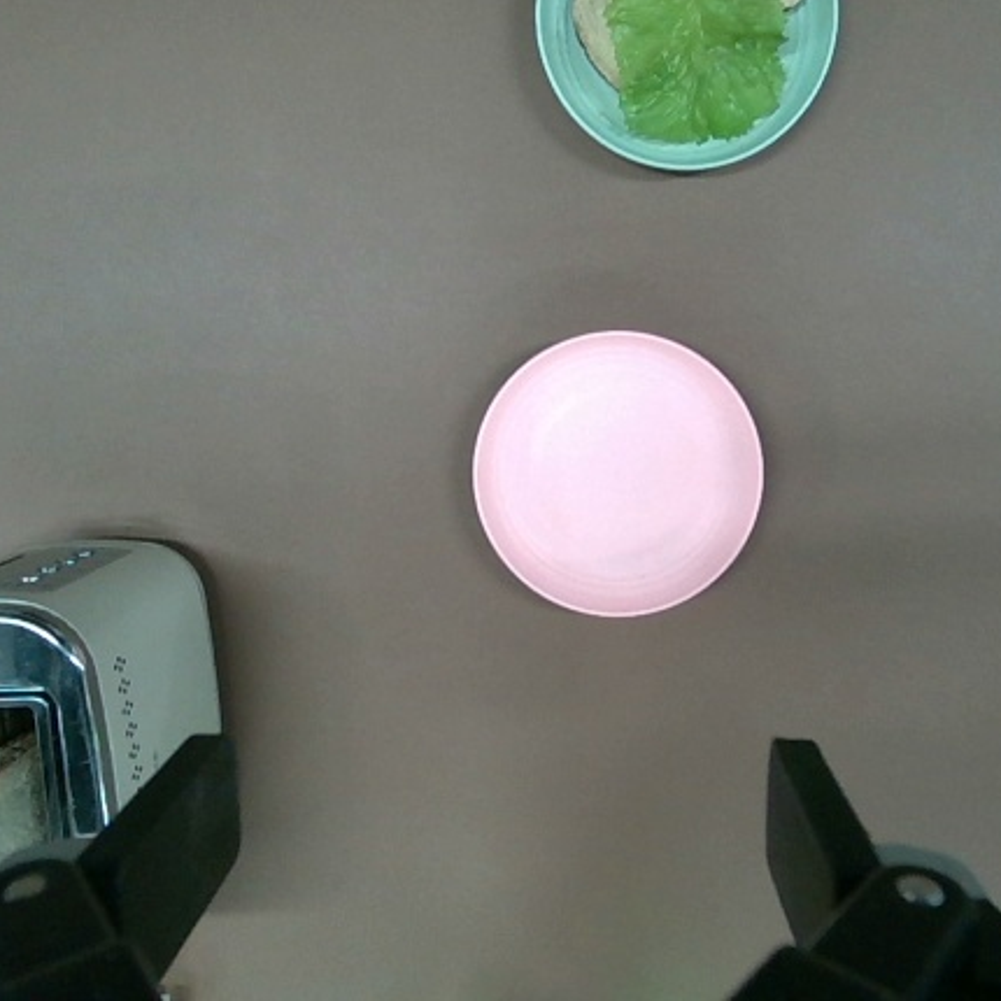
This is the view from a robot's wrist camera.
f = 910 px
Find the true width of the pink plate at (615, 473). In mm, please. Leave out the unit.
202
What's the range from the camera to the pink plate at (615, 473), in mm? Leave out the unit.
648
